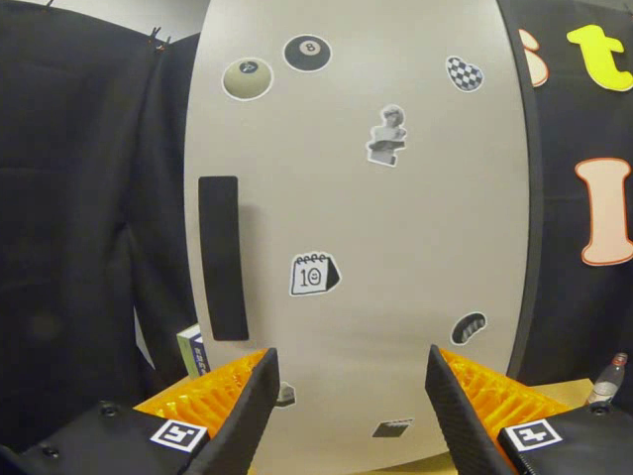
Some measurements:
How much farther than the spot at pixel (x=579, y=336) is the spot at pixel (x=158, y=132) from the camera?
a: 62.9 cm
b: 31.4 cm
b
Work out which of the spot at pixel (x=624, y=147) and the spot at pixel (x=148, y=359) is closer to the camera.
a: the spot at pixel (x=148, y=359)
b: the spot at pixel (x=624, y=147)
b
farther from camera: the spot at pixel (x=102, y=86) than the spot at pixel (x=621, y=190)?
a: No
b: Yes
b
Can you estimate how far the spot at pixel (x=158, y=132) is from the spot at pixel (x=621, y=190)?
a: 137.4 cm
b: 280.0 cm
a
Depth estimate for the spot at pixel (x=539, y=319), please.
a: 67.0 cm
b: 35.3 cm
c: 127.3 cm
a
